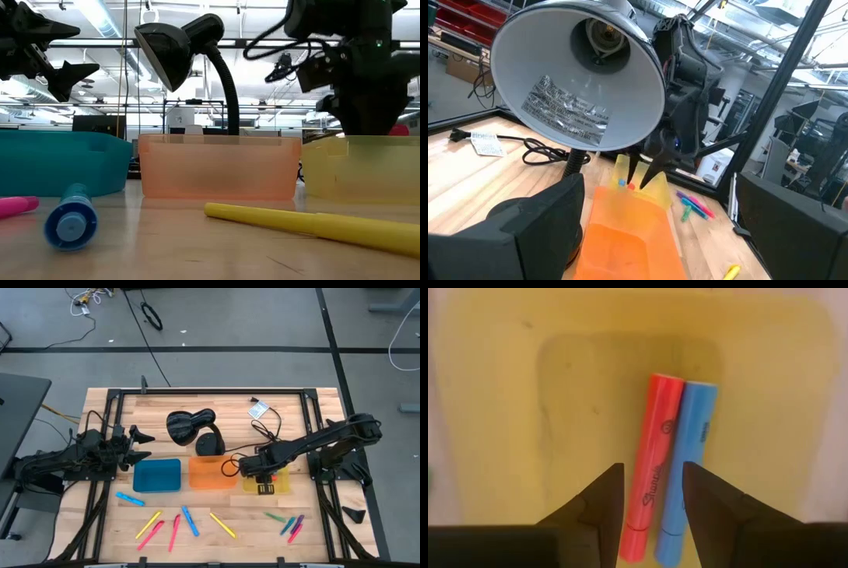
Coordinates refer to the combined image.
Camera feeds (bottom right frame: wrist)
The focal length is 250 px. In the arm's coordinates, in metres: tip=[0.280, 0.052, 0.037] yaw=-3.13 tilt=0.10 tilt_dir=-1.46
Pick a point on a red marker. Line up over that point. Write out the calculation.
Red marker: at (651, 466)
Spot straight below the gripper: (651, 447)
Gap right in the picture ~ 0.001 m
Gap up in the picture ~ -0.011 m
Picture right, in the arm's axes = (cos(yaw), sin(yaw)) = (cos(-3.13), sin(-3.13)) = (-1.000, -0.012)
Picture up, in the arm's axes = (-sin(yaw), cos(yaw)) = (0.012, -1.000)
Move = gap right * picture right + gap up * picture up = 0.001 * (-1.000, -0.012) + (-0.011) * (0.012, -1.000) = (-0.001, 0.011) m
Goal = tip + move = (0.280, 0.052) + (-0.001, 0.011) = (0.279, 0.063) m
Distance to move = sqrt((-0.001)**2 + 0.011**2) = 0.011 m
Lined up to begin with (within 0.02 m)? 0.011 < 0.02, so yes
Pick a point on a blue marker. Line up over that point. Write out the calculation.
Blue marker: at (690, 432)
Spot straight below the gripper: (651, 447)
Gap right in the picture ~ 0.022 m
Gap up in the picture ~ 0.008 m
Picture right, in the arm's axes = (cos(yaw), sin(yaw)) = (cos(-3.13), sin(-3.13)) = (-1.000, -0.012)
Picture up, in the arm's axes = (-sin(yaw), cos(yaw)) = (0.012, -1.000)
Move = gap right * picture right + gap up * picture up = 0.022 * (-1.000, -0.012) + 0.008 * (0.012, -1.000) = (-0.022, -0.008) m
Goal = tip + move = (0.280, 0.052) + (-0.022, -0.008) = (0.258, 0.044) m
Distance to move = sqrt((-0.022)**2 + (-0.008)**2) = 0.023 m
Lined up to begin with (within 0.02 m)? 0.023 >= 0.02, so no
